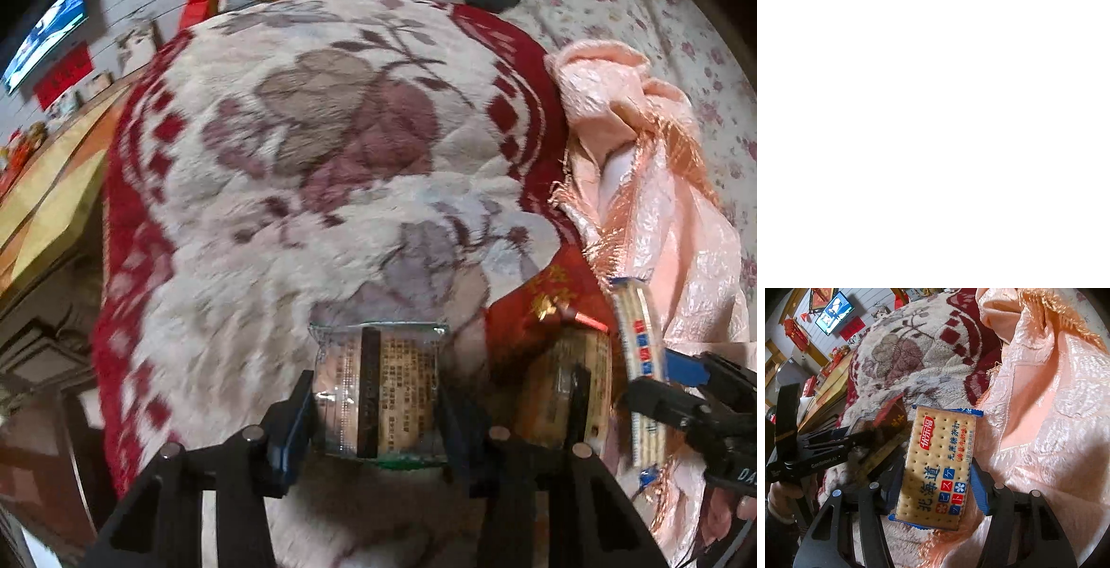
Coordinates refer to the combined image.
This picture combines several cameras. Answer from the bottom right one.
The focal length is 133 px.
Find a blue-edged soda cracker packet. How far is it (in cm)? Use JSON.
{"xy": [937, 466], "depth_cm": 10.3}
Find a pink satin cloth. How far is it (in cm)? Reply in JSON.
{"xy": [1045, 395], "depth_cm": 9.6}
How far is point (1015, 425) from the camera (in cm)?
11.7
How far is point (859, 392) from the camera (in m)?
0.321
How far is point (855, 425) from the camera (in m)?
0.194
